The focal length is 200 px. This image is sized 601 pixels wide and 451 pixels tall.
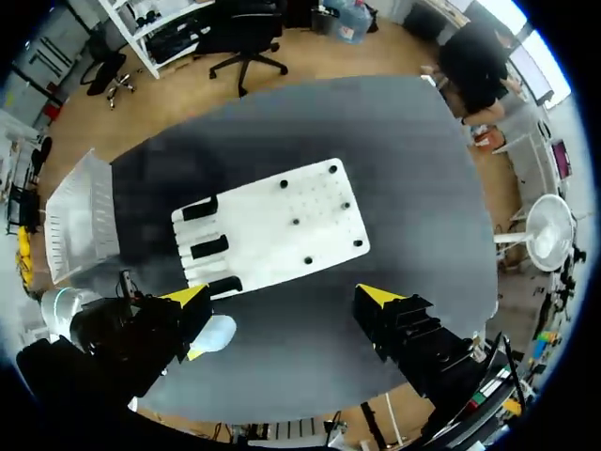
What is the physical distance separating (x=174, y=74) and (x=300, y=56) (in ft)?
3.647

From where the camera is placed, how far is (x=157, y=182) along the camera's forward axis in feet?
1.032

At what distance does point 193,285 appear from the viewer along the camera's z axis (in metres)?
0.287

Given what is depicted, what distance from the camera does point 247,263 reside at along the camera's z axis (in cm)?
29.1

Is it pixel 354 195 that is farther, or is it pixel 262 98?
pixel 262 98

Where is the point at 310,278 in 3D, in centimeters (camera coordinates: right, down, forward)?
(3.2, 9.1, 29.2)

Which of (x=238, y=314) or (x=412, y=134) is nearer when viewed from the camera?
(x=238, y=314)

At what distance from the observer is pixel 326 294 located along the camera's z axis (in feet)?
0.949

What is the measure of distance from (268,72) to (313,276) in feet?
4.825

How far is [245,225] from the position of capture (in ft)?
0.973

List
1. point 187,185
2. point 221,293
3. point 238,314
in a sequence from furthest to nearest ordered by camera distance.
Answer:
1. point 187,185
2. point 238,314
3. point 221,293

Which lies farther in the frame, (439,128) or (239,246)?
(439,128)

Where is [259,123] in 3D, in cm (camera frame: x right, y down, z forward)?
(-5.3, -16.9, 32.3)

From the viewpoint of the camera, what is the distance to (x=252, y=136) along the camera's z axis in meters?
0.320

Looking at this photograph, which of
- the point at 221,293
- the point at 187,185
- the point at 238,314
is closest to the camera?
the point at 221,293

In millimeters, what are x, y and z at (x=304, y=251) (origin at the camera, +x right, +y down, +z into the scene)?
(23, 48, 292)

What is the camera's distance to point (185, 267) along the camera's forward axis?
289 millimetres

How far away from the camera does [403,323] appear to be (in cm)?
5.7

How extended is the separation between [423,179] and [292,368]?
0.419m

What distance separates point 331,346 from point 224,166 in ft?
1.157

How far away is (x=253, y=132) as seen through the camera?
32.0 cm

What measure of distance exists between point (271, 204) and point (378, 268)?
0.654 feet

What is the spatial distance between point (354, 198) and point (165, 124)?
4.814ft
